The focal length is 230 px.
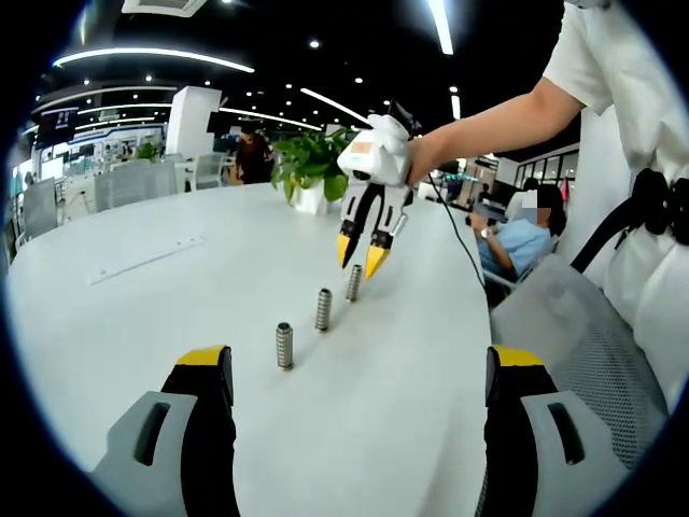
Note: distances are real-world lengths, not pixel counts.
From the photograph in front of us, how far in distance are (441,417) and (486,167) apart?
6.407m

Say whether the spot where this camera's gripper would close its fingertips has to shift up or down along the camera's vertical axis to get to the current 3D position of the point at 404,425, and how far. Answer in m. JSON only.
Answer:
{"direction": "down", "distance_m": 0.102}

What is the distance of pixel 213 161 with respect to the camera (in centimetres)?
246.1

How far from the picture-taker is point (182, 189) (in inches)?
85.61

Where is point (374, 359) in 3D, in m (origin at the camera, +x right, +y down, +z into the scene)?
(0.023, 0.123, 0.242)

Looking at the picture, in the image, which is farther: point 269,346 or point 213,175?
point 213,175

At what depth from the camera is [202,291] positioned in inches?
11.14

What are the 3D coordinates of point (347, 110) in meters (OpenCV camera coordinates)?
(-0.174, -3.747, 5.186)

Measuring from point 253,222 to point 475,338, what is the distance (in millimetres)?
588

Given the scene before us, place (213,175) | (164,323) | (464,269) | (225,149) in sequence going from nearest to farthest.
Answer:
1. (164,323)
2. (464,269)
3. (213,175)
4. (225,149)

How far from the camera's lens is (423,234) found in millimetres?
774

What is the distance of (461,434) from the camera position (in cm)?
15.0

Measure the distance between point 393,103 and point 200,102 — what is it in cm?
518.3

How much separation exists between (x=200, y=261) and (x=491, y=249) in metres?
1.193

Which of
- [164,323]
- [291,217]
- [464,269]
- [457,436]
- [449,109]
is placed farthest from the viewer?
[449,109]

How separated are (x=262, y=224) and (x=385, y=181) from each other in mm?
433

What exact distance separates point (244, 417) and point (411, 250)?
0.541m

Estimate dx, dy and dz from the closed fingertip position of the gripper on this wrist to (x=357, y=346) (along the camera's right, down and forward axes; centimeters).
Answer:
(0.1, 5.3, 14.1)

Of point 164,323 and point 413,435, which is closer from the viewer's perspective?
point 413,435

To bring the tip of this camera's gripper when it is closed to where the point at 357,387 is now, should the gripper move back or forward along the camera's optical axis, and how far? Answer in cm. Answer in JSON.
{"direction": "forward", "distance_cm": 8.7}

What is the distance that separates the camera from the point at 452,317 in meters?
0.340

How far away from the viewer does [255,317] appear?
26.6 centimetres

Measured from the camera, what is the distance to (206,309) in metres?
0.252

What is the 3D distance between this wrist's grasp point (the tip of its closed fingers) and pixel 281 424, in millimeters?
115

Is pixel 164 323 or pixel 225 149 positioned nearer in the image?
pixel 164 323

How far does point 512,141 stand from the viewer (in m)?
0.232

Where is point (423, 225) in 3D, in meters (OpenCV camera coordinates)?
(0.283, -0.110, 0.892)
